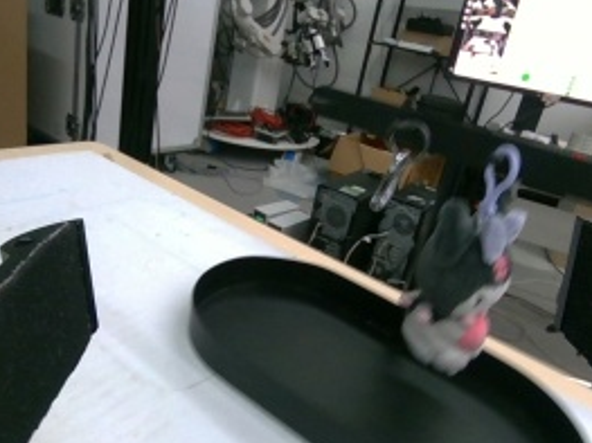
What is the depth value of the spot at (129, 376)? Reply in plain English.
Estimated at 12.8 inches.
Where along the depth axis is the small grey plush keychain, counting from the camera? Reply in plain English.
About 12.4 inches from the camera.
Between the black oval tray at pixel (266, 399) and the spot at (75, 70), what's closest to the camera? Reply in plain English.
The black oval tray at pixel (266, 399) is the nearer one.
Determine whether the spot at (532, 266) or the spot at (93, 385) is closer to the camera. Reply in plain English.
I'd say the spot at (93, 385).
